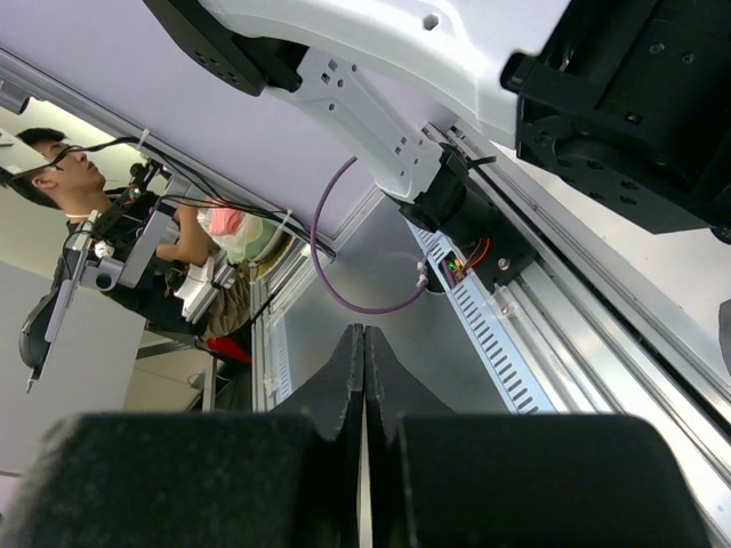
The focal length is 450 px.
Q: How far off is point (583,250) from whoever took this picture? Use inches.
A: 17.8 in.
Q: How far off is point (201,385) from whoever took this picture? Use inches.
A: 124.2 in.
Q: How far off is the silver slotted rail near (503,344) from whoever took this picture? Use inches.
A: 18.7 in.
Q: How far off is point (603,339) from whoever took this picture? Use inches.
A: 15.5 in.
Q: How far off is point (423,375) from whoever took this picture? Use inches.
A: 21.6 in.
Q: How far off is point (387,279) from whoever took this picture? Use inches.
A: 27.3 in.
